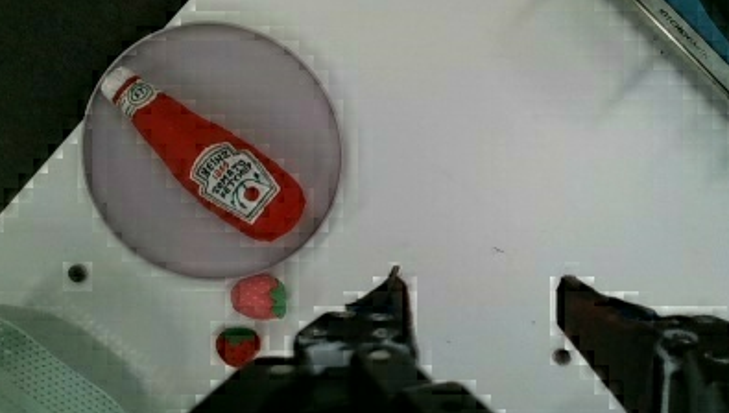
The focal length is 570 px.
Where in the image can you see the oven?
[704, 28]

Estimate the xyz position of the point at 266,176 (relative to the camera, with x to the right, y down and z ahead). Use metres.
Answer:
(-0.081, -0.025, 0.477)

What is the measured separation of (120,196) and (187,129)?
9.8 cm

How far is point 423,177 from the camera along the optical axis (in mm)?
504

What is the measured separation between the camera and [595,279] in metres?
0.503

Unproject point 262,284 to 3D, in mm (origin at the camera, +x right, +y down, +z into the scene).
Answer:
(-90, 70, 512)

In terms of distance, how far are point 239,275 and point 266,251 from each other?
34mm

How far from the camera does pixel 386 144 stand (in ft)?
1.654

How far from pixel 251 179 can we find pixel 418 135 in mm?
148

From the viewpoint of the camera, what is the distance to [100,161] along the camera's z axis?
51.6 centimetres

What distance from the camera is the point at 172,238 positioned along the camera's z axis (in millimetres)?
520

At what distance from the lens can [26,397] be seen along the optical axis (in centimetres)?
50.4

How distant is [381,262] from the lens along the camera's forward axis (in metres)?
0.506

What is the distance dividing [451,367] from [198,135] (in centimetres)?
29.5

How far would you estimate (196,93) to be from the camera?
19.86 inches
